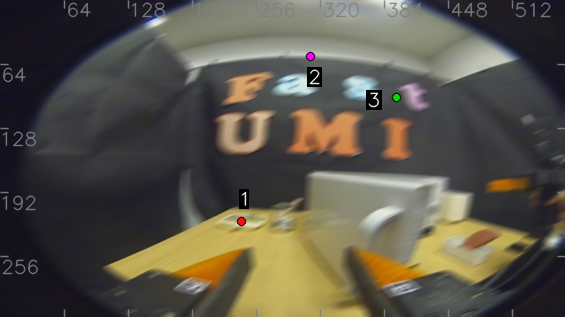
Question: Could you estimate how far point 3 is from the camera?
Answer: 90.5 cm

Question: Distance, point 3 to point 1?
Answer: 111.9 cm

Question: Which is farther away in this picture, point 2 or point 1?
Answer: point 2

